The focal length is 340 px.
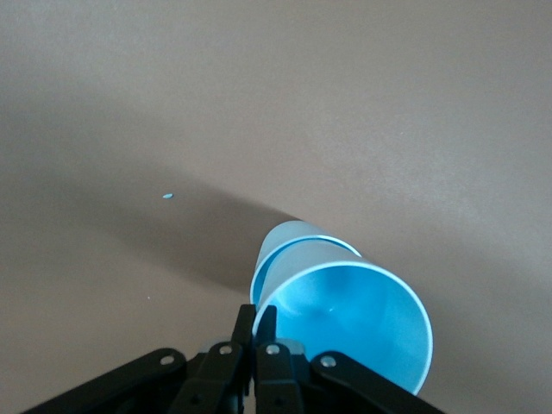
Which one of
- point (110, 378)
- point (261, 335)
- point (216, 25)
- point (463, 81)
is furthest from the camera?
point (463, 81)

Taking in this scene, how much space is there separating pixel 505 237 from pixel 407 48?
0.184m

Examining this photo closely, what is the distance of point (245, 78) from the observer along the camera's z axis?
0.251m

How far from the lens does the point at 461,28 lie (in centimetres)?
25.6

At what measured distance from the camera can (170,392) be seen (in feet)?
0.353

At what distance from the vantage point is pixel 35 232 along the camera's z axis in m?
0.261

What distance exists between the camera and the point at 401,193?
0.913ft

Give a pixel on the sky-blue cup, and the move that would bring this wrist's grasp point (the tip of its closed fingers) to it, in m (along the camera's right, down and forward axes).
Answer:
(345, 319), offset (0.052, 0.005, 0.043)

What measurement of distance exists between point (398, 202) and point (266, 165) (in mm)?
114

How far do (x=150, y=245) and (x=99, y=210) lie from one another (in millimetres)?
48

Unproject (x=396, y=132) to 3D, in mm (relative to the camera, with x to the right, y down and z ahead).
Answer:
(94, -63, 268)

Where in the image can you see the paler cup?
(290, 245)

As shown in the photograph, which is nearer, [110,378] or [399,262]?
[110,378]

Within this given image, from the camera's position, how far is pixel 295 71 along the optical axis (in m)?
0.253

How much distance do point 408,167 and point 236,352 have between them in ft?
0.709

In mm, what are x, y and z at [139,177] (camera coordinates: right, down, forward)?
(-108, -26, 259)

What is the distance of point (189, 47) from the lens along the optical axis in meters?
0.244

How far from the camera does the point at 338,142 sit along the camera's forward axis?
266 mm

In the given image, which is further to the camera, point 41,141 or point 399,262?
point 399,262
